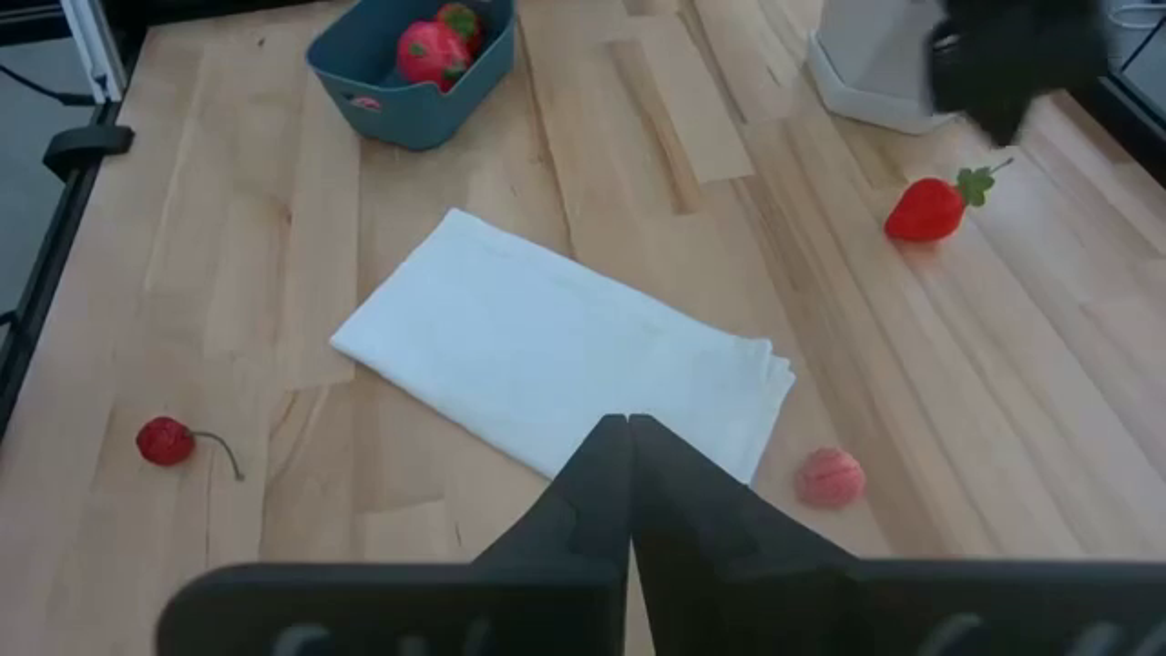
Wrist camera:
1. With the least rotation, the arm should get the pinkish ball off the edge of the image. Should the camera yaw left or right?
left
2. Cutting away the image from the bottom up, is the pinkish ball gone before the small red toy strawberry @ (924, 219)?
yes
